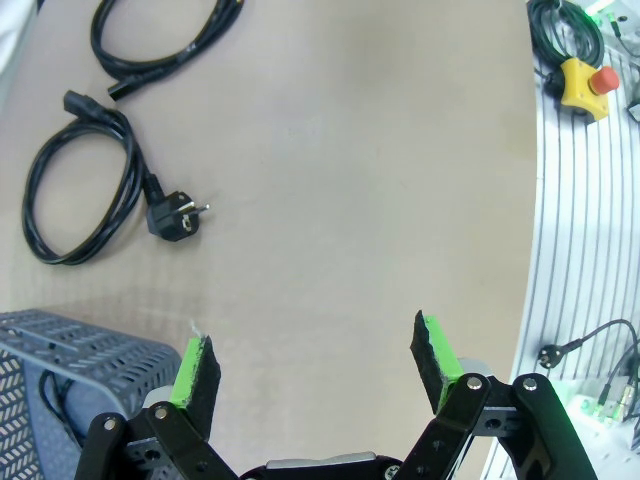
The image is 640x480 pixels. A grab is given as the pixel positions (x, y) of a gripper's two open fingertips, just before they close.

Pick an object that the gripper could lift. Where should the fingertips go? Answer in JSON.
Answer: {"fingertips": [[105, 206], [134, 236]]}

